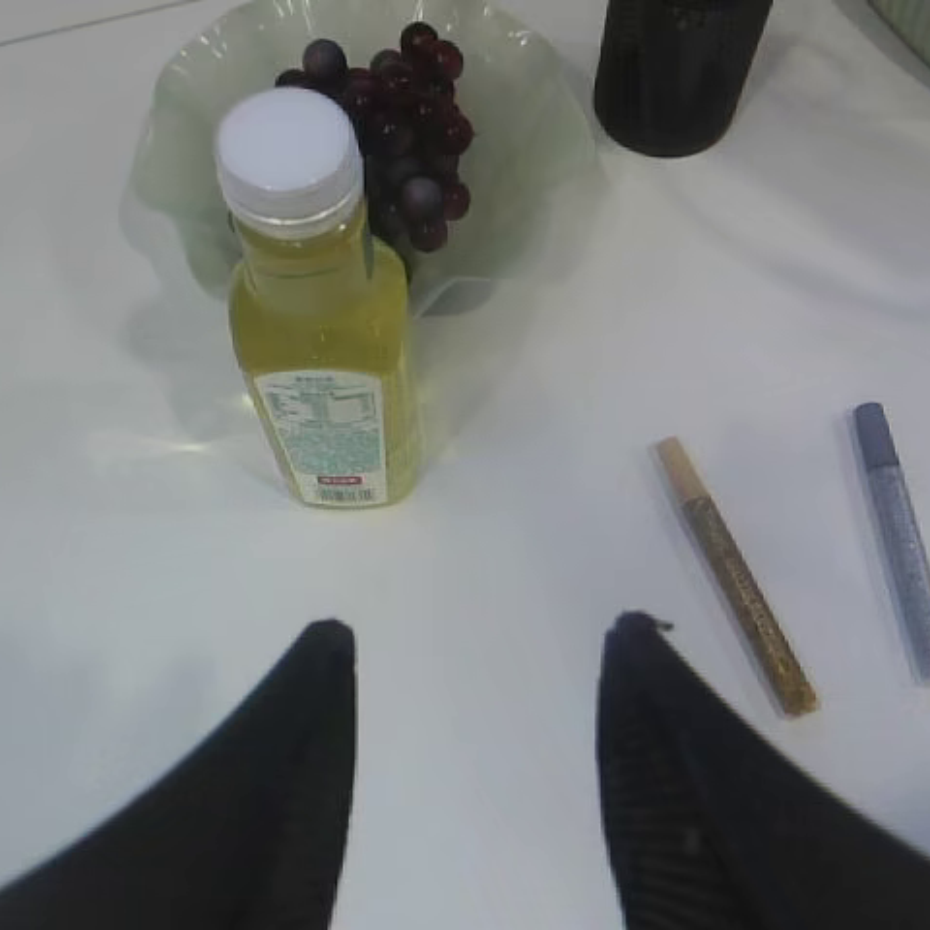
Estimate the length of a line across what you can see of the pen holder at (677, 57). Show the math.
True span ~ 7.6 cm
Edge pixels: (597, 78), (744, 78)
Span in the image = 744 - 597 = 147 px
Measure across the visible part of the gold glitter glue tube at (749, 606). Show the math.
True span ~ 12.9 cm
Edge pixels: (665, 443), (805, 713)
Span in the image = sqrt((805 - 665)**2 + (713 - 443)**2) = 304 px
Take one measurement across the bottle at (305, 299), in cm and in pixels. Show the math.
True span ~ 6.0 cm
Edge pixels: (228, 306), (406, 290)
Span in the image = sqrt((406 - 228)**2 + (306 - 290)**2) = 179 px
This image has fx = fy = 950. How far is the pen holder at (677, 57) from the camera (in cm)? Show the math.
Distance from the camera = focal length * true span / span in the image = 950 * 7.6 / 147 = 49.1 cm
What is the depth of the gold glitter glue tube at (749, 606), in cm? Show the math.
Distance from the camera = focal length * true span / span in the image = 950 * 12.9 / 304 = 40.3 cm
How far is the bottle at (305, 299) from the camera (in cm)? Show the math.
Distance from the camera = focal length * true span / span in the image = 950 * 6.0 / 179 = 31.8 cm
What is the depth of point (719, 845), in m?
0.072
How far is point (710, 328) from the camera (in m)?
0.477
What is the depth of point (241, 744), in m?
0.087
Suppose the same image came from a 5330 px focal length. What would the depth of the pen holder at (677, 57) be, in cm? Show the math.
Distance from the camera = focal length * true span / span in the image = 5330 * 7.6 / 147 = 275.6 cm
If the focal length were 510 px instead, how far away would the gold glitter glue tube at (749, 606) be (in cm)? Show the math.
Distance from the camera = focal length * true span / span in the image = 510 * 12.9 / 304 = 21.6 cm
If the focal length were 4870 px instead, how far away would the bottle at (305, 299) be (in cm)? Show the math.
Distance from the camera = focal length * true span / span in the image = 4870 * 6.0 / 179 = 163.2 cm
